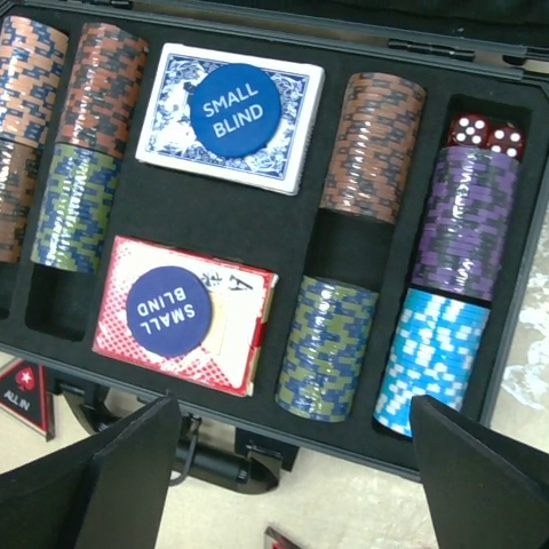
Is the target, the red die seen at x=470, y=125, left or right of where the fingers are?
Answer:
right
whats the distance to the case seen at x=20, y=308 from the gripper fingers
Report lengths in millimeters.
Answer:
219 millimeters
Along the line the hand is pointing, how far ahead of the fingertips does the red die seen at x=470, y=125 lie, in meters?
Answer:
0.150 meters
